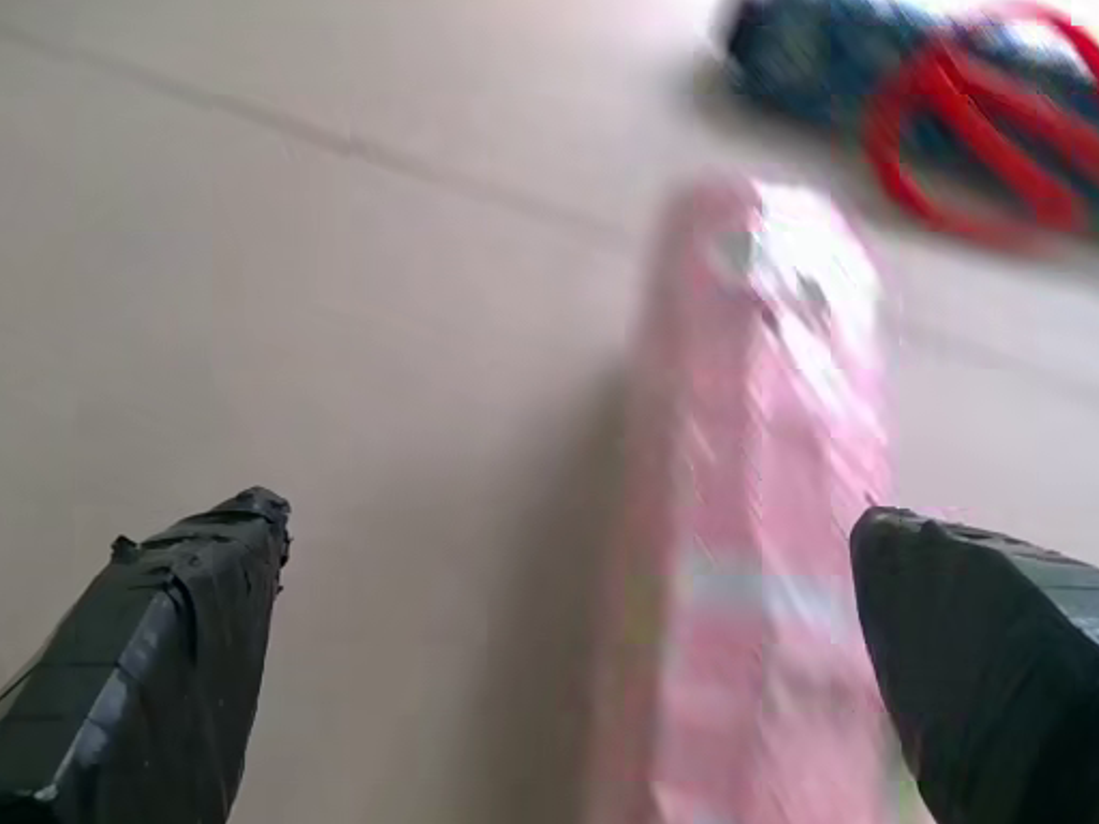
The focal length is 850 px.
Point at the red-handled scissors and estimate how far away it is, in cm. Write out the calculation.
Position in the image: (943, 80)
Endpoints: (932, 40), (1080, 229)
Span in the image = √((1080 − 932)² + (229 − 40)²) = 240 px
True span ≈ 8.8 cm
Distance = focal length × true span ÷ span in the image = 850 × 8.8 ÷ 240 = 31.2 cm
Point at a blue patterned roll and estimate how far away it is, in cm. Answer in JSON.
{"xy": [814, 43], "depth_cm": 32.2}
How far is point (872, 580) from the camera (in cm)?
9.7
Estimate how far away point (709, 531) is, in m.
0.158
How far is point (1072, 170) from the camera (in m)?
0.301
